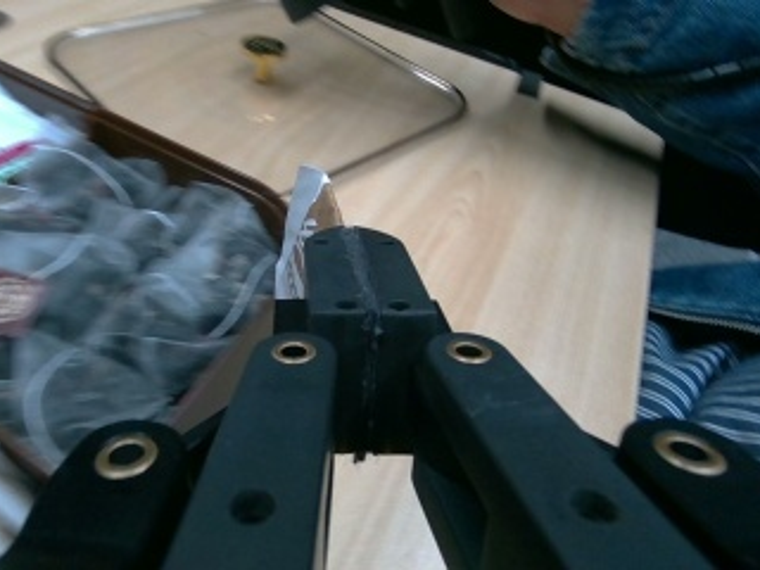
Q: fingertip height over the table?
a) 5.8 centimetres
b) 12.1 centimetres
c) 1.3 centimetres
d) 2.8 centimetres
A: b
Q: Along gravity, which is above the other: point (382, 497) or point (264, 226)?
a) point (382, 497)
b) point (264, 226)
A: b
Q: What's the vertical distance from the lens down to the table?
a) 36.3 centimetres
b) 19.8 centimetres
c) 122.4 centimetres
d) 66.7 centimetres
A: b
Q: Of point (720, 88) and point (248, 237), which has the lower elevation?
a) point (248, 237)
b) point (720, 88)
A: a
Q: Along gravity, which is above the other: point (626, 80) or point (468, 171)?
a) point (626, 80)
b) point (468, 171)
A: a
